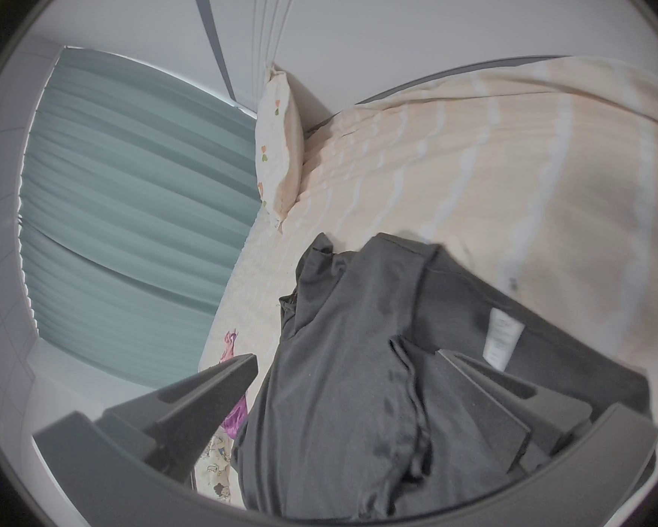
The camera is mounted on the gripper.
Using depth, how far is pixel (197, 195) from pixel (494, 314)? 163.5 centimetres
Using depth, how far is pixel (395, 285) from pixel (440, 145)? 16.7 centimetres
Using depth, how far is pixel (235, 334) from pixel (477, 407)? 68.4 centimetres
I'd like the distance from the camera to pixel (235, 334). 60.0 centimetres
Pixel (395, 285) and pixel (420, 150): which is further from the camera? Pixel (420, 150)
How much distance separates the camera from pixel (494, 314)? 9.5 centimetres
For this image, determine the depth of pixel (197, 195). 122.4 centimetres
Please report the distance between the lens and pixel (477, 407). 5.2 centimetres
